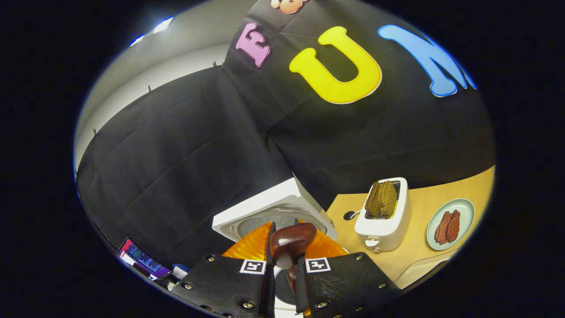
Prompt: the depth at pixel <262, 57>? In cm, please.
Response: In this image, the depth of pixel <262, 57> is roughly 48.2 centimeters.

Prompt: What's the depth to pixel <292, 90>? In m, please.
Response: Seen from the camera, pixel <292, 90> lies at a depth of 0.511 meters.

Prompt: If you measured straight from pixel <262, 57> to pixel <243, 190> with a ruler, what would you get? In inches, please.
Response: distance from pixel <262, 57> to pixel <243, 190> is roughly 35.0 inches

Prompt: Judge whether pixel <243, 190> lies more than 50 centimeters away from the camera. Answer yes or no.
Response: Yes.

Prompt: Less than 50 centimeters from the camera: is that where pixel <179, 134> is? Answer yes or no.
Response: No.

